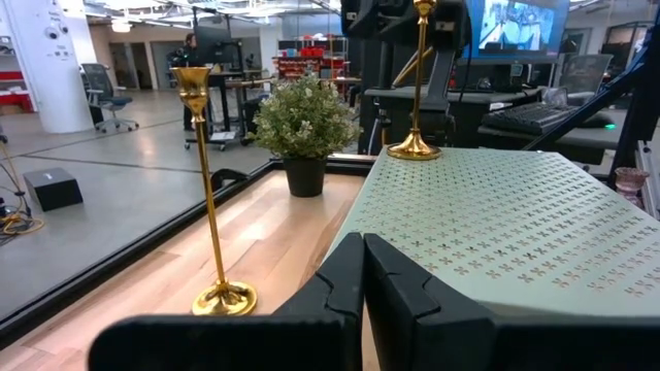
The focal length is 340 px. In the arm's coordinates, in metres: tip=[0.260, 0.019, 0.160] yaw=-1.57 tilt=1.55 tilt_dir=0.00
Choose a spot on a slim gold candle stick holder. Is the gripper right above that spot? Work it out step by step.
Slim gold candle stick holder: pixel (228, 299)
Where the gripper would land: below the image
Offset right in the image ≈ -0.127 m
Offset up in the image ≈ 0.200 m
Image right, in the arm's axes = (cos(yaw), sin(yaw)) = (cos(-1.57), sin(-1.57)) = (0.001, -1.000)
Image up, in the arm's axes = (-sin(yaw), cos(yaw)) = (1.000, 0.001)
Move = offset right × image right + offset up × image up = -0.127 × (0.001, -1.000) + 0.200 × (1.000, 0.001) = (0.200, 0.127) m
Goal = tip + move = (0.260, 0.019) + (0.200, 0.127) = (0.460, 0.146) m
Distance to move = √(0.200² + 0.127²) = 0.237 m
Lined up (within 0.02 m)? 0.237 ≥ 0.02, so no
